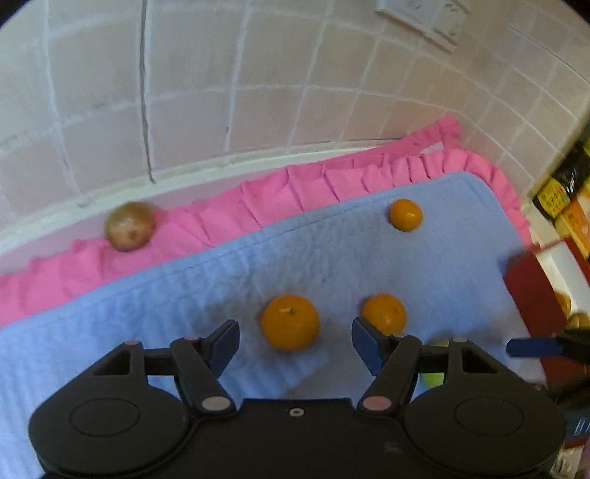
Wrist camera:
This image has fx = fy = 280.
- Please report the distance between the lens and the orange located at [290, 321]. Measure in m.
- Depth: 0.175m.
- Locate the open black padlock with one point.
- This image doesn't seem to have an open black padlock in it.
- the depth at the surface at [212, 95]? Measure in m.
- I'd estimate 0.193m.
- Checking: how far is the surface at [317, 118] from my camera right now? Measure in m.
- Close to 0.274m.
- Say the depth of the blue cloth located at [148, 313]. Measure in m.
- Maybe 0.176m.
